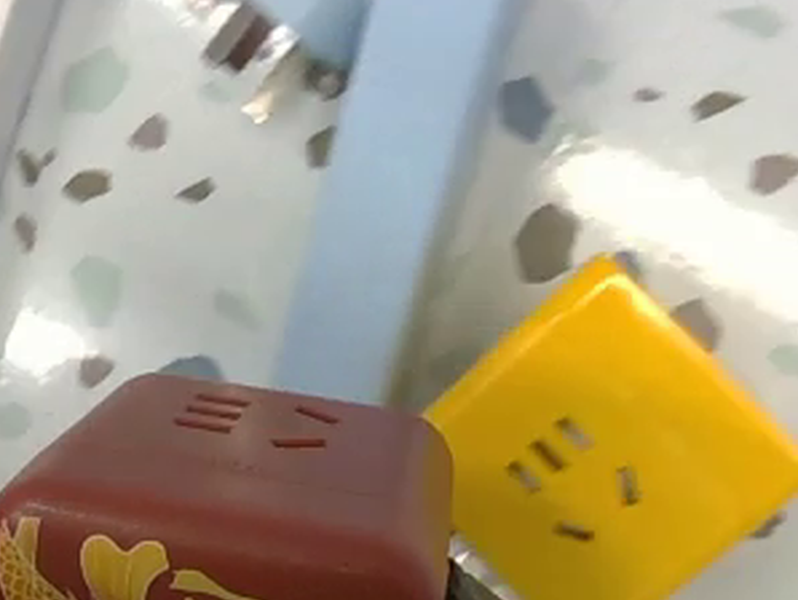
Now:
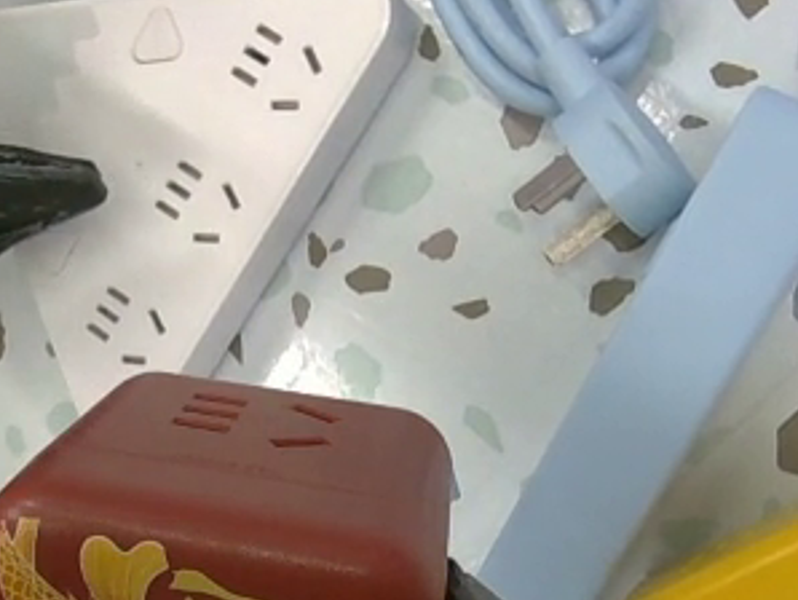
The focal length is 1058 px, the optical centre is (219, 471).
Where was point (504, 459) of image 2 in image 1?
[259, 336]
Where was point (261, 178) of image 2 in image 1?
out of view
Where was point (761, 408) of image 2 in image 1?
[493, 225]
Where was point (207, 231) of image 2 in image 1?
out of view
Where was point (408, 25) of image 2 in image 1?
out of view
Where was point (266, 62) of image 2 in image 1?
out of view
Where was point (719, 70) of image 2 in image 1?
out of view
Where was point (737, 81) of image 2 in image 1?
out of view
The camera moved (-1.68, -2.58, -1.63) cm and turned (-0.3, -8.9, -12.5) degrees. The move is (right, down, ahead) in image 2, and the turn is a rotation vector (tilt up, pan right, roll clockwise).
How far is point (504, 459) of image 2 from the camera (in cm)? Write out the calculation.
In image 1: (259, 336)
Lens distortion: small
Corrected for the turn = (259, 336) rotated by (0.3, 8.9, 12.5) degrees = (454, 358)
Parallax in y = 358 - 459 = -101 px
Pixels from centre = 358 - 471 = -113 px
Depth = (focal length * move down - pixels from centre * move ahead) / parallax = (1058 * (-2.58) - (-113) * (-1.63)) / (-101) = (-2729.64 - 184.19) / (-101) = -2913.83 / (-101) = 28.8 cm
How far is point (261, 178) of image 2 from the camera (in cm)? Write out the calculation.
In image 1: out of view, so can't triangulate
Depth by eye ~ 28.9 cm
